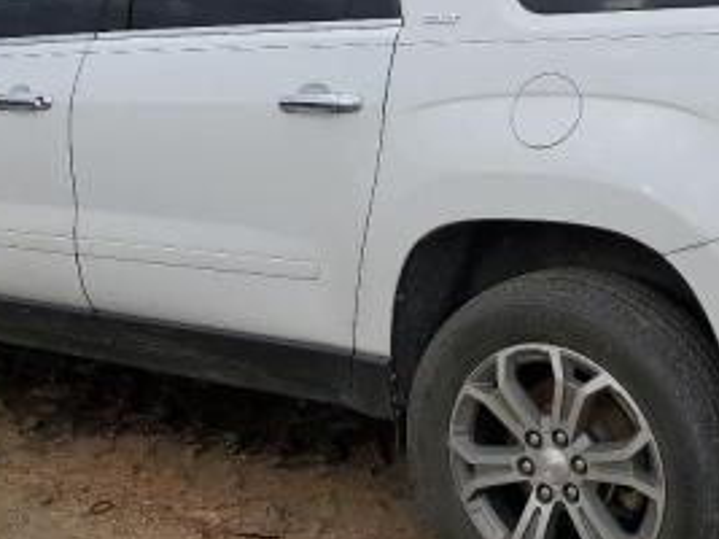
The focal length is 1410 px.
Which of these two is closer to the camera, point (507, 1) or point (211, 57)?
point (507, 1)

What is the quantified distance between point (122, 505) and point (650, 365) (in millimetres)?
1804

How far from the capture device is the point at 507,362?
314 cm

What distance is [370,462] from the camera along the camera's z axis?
4298 mm

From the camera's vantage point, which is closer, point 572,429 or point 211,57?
point 572,429

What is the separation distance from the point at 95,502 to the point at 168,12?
1401 mm

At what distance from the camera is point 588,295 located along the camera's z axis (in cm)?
300

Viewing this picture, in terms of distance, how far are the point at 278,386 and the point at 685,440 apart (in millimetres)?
1235

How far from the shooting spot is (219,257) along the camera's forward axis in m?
3.69

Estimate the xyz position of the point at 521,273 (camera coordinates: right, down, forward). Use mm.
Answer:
(376, 10, 3263)

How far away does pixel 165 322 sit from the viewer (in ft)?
12.9

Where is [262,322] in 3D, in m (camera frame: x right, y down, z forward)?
(-0.25, 0.13, 3.66)

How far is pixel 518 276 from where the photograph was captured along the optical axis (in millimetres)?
3231

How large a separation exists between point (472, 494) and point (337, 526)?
2.29 feet

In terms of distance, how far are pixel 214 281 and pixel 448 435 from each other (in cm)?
82

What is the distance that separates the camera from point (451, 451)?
10.8 ft

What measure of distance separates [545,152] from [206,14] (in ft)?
3.88

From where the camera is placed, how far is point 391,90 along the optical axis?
3.28 meters

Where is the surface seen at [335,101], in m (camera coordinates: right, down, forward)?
(-0.06, -0.40, 3.36)

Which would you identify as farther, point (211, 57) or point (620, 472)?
point (211, 57)

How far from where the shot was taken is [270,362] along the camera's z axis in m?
3.68
